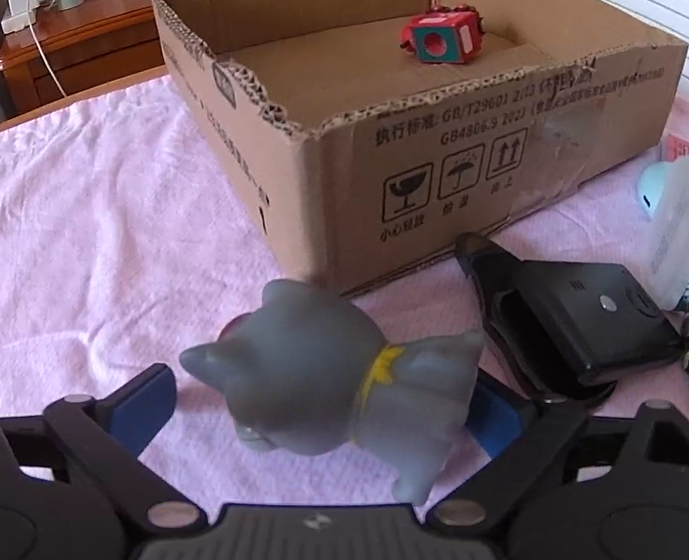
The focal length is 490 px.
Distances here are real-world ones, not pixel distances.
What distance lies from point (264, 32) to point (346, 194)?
25.2 centimetres

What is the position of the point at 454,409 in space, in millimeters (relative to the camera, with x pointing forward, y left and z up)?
(110, -26, -31)

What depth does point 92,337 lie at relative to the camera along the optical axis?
17.0 cm

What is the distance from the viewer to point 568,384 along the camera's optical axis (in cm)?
14.3

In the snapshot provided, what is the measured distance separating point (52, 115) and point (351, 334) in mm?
300

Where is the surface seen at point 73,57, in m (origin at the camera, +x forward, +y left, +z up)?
(0.660, 0.450, 0.368)

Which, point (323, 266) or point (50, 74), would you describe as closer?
point (323, 266)

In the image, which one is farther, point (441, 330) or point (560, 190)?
point (560, 190)

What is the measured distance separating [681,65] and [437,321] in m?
0.213

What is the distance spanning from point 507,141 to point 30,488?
0.579 ft

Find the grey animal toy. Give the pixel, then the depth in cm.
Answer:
[342, 379], 12.0 cm

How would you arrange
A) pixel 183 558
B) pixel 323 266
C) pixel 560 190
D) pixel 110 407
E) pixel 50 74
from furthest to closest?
1. pixel 50 74
2. pixel 560 190
3. pixel 323 266
4. pixel 110 407
5. pixel 183 558

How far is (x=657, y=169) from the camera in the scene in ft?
0.710

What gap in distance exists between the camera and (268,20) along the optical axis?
12.79 inches

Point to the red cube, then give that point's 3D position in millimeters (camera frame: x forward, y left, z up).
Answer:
[444,38], at (276, -65, 151)

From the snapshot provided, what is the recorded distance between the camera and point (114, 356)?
165 millimetres

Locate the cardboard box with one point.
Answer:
(454,156)

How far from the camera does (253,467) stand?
0.461 feet

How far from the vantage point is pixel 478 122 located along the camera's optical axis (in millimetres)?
154

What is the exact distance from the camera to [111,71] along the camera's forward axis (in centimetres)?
72.0
